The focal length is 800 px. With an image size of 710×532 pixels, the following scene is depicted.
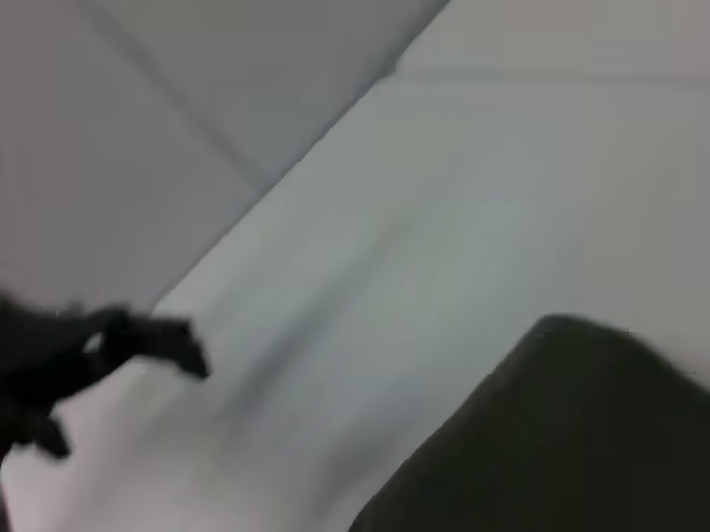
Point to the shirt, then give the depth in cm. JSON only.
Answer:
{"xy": [572, 467], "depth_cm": 35.0}

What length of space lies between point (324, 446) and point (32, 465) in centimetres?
38.2

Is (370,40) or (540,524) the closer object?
(540,524)

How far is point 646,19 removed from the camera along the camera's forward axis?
0.636m

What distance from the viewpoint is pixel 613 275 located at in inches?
18.59

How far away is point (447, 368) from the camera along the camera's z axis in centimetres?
50.7

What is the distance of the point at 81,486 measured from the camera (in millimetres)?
687

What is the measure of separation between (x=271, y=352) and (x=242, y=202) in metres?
0.267

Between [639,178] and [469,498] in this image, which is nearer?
[469,498]

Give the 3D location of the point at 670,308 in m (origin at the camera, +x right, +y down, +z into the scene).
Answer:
(0.166, 0.022, 0.429)

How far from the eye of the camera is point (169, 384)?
0.719 metres

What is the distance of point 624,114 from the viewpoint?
1.872 ft

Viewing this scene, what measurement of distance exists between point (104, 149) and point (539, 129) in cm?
42.0

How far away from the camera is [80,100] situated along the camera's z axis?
30.17 inches

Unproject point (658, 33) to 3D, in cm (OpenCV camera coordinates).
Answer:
(22.6, -17.3, 61.0)

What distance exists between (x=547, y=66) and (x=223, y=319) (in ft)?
1.184

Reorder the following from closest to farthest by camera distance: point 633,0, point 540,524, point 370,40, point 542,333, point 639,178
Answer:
1. point 540,524
2. point 542,333
3. point 639,178
4. point 633,0
5. point 370,40

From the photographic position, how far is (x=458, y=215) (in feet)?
2.026
